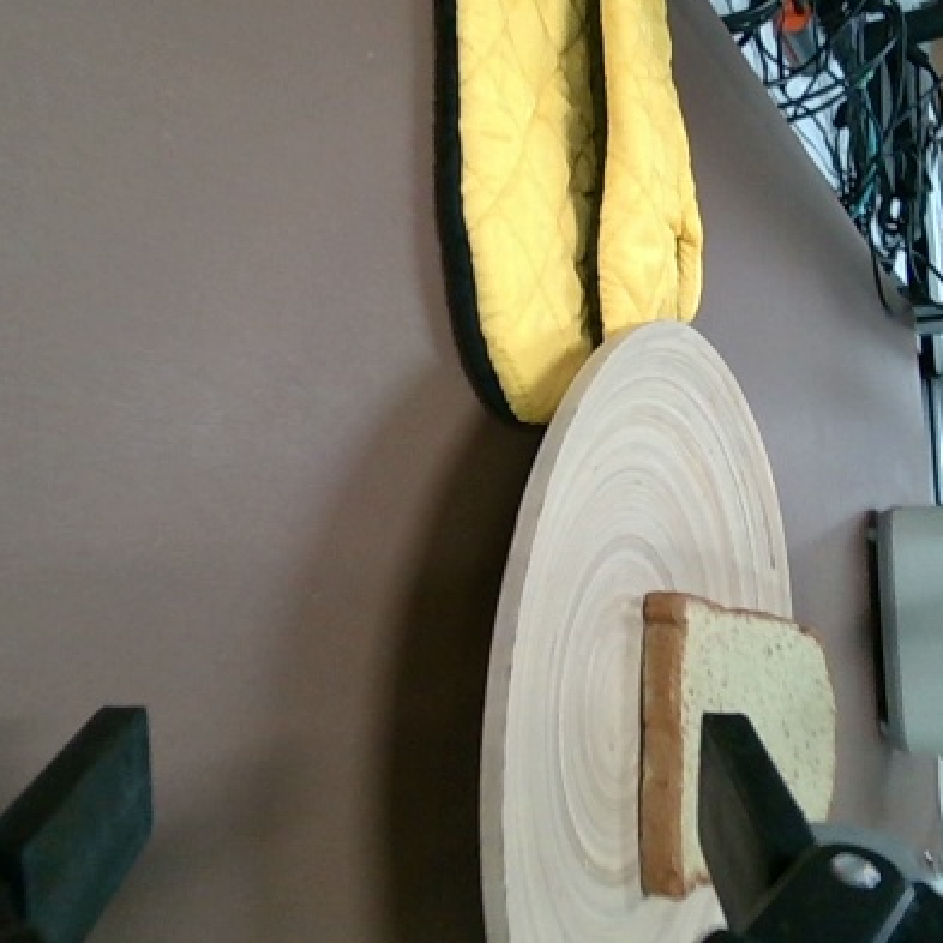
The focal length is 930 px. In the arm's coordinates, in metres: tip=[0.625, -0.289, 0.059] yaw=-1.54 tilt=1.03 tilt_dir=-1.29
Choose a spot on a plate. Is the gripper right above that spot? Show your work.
Plate: pixel (634, 512)
Spot straight below the gripper: (173, 691)
Offset right in the picture ≈ 0.200 m
Offset up in the picture ≈ 0.034 m
Picture right, in the arm's axes = (cos(yaw), sin(yaw)) = (cos(-1.54), sin(-1.54)) = (0.031, -1.000)
Picture up, in the arm's axes = (-sin(yaw), cos(yaw)) = (1.000, 0.031)
Move = offset right × picture right + offset up × picture up = 0.200 × (0.031, -1.000) + 0.034 × (1.000, 0.031) = (0.040, -0.199) m
Target = tip + move = (0.625, -0.289) + (0.040, -0.199) = (0.665, -0.488) m
Length of the move = √(0.040² + (-0.199)²) = 0.203 m
Lined up (within 0.02 m)? 0.203 ≥ 0.02, so no
